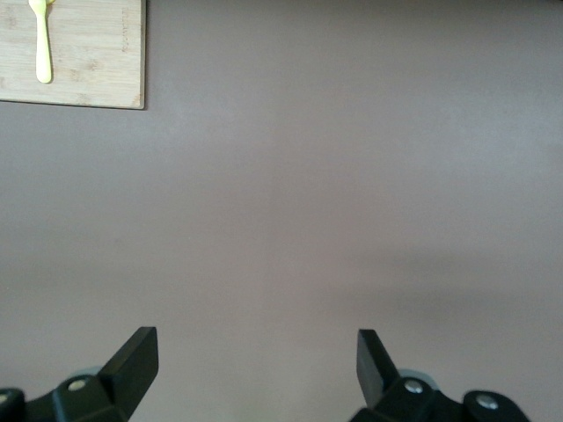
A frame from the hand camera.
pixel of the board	(89, 71)
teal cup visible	0.
